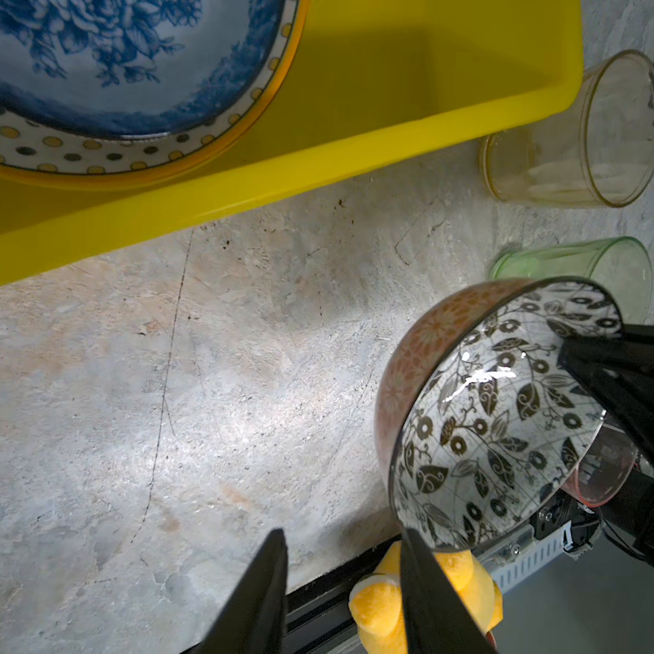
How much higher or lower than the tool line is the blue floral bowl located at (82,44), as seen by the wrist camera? 11.5 cm up
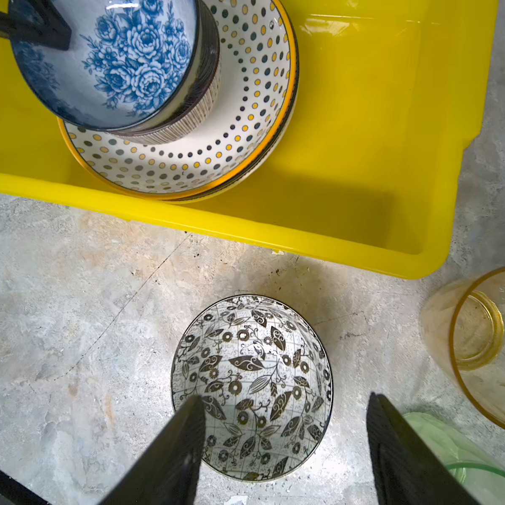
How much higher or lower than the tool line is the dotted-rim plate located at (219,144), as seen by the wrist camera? 5.2 cm up
